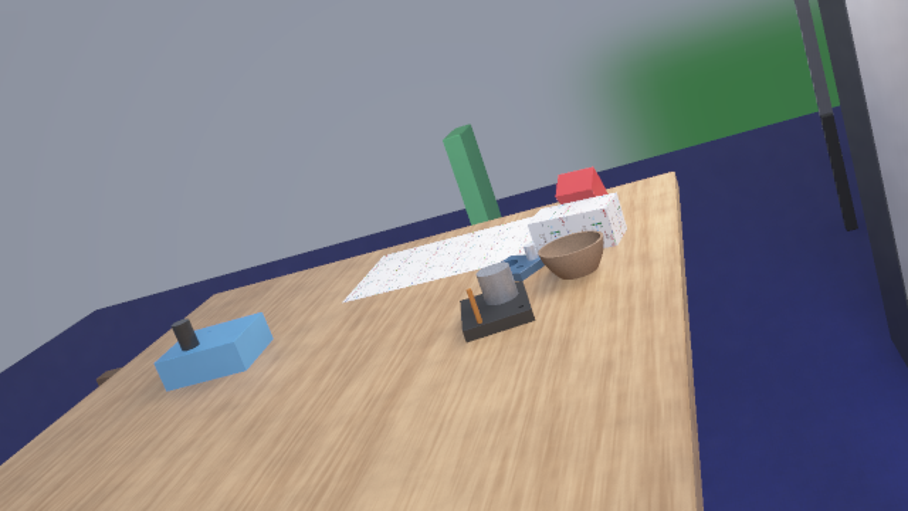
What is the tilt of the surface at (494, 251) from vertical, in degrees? 90 degrees
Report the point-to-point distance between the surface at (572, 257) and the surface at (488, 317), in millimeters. 131 mm
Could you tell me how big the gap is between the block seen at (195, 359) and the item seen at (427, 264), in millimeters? 119 mm
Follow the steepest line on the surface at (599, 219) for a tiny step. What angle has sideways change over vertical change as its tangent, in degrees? 0 degrees
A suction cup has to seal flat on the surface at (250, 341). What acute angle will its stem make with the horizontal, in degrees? 0 degrees
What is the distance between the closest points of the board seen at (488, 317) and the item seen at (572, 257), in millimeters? 33 mm
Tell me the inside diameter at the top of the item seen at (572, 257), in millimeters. 76 mm
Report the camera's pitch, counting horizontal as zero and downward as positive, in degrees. 15 degrees
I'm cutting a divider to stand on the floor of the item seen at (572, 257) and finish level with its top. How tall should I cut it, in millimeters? 32 mm
